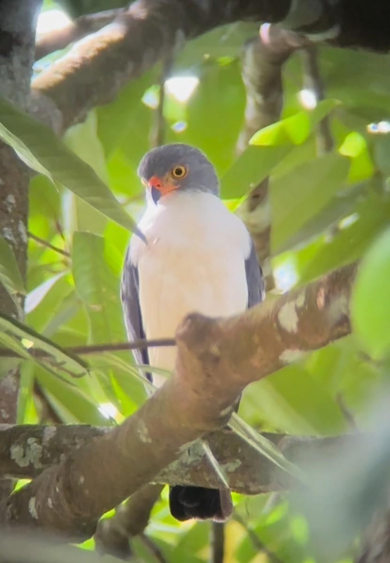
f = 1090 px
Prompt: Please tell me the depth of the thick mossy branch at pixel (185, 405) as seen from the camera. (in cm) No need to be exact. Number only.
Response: 74

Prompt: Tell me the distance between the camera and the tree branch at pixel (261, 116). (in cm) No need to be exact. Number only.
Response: 116

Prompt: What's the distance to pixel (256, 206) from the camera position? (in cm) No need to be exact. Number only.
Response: 111

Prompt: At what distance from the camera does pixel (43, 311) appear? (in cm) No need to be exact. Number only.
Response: 108

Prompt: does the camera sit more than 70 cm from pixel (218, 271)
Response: yes

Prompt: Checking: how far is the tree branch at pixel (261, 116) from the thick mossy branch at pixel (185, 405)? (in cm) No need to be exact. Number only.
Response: 50

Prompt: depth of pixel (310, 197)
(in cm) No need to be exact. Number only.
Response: 101

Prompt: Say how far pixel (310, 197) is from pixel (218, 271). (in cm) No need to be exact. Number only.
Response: 14

